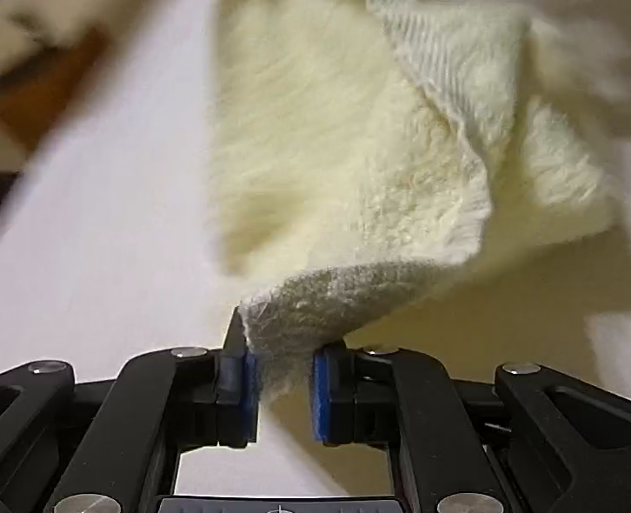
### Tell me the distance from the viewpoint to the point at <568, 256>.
Seen from the camera, the point at <568, 256> lies at a depth of 209 mm.

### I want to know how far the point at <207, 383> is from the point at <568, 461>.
The distance of the point at <207, 383> from the point at <568, 461> is about 57 mm.

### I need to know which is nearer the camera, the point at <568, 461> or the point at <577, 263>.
Weighing the point at <568, 461> against the point at <577, 263> for camera distance, the nearer is the point at <568, 461>.

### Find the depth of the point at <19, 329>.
The distance between the camera and the point at <19, 329> comes out to 304 mm.

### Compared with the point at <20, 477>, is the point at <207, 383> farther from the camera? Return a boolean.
True

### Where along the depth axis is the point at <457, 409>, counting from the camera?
The estimated depth of the point at <457, 409> from the camera is 86 mm.

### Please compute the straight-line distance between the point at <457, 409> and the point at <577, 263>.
distance from the point at <457, 409> to the point at <577, 263> is roughly 139 mm

